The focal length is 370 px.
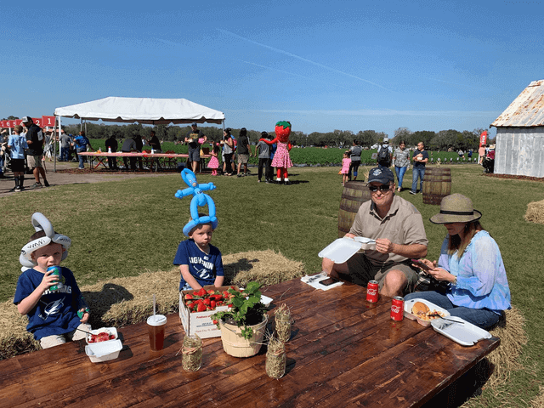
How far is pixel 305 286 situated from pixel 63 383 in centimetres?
216

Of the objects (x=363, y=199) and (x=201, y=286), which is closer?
(x=201, y=286)

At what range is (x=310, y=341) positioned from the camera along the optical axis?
256 centimetres

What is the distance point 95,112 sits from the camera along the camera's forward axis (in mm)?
18984

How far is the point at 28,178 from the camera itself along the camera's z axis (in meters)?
15.0

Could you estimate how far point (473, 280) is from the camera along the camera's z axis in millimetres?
3201

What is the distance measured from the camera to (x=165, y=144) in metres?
56.7

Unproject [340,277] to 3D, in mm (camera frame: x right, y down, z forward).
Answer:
(802, 861, 4297)

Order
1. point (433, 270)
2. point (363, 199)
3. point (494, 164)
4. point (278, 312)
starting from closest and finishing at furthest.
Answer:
point (278, 312)
point (433, 270)
point (363, 199)
point (494, 164)

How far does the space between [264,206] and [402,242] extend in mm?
6658

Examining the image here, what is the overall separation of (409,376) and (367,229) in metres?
2.09

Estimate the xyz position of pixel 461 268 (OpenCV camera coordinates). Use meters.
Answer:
(1.72, 0.58, 3.31)

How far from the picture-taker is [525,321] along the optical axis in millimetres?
4133

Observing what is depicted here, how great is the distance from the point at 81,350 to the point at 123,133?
83.4 meters

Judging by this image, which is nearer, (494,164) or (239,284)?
(239,284)

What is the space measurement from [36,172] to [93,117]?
7739mm

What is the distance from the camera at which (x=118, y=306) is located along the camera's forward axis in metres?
3.42

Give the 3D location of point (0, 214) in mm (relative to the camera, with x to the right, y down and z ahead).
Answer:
(-6195, 242, 8367)

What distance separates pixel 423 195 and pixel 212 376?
10816 millimetres

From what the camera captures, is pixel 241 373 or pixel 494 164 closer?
pixel 241 373

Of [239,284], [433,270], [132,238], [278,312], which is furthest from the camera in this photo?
[132,238]

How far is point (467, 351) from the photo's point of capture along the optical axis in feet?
8.24

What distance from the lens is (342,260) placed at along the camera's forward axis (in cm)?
323
